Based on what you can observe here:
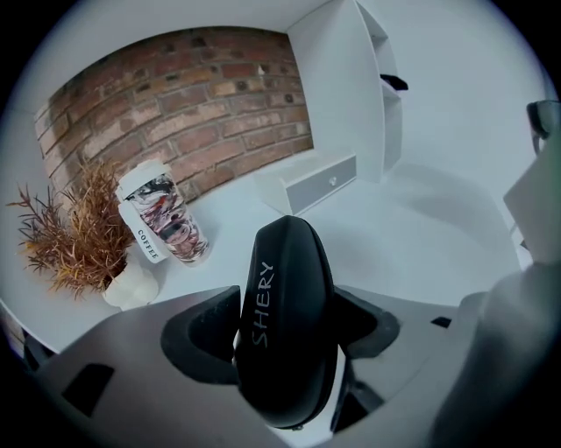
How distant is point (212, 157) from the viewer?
31.2cm

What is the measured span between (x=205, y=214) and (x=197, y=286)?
0.160 m

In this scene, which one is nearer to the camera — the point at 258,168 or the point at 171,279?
the point at 171,279

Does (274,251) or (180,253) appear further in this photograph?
(180,253)

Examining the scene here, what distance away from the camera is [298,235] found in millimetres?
103

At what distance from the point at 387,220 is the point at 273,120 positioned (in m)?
0.434

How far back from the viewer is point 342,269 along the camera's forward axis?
15.6cm

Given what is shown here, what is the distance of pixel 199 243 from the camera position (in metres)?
0.207

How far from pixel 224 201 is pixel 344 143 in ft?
1.160

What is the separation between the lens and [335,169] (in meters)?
0.272

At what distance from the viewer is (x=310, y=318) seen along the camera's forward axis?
0.076 m

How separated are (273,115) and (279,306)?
503 mm

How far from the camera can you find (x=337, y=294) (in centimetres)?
8.9

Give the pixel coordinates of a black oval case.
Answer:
[287, 315]

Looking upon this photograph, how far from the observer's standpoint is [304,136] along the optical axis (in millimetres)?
474

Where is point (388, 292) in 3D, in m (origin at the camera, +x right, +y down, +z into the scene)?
(0.121, 0.081, 0.117)

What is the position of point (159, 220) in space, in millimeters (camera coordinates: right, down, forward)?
(-173, -3, 147)

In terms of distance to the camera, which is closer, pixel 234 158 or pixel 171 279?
pixel 171 279
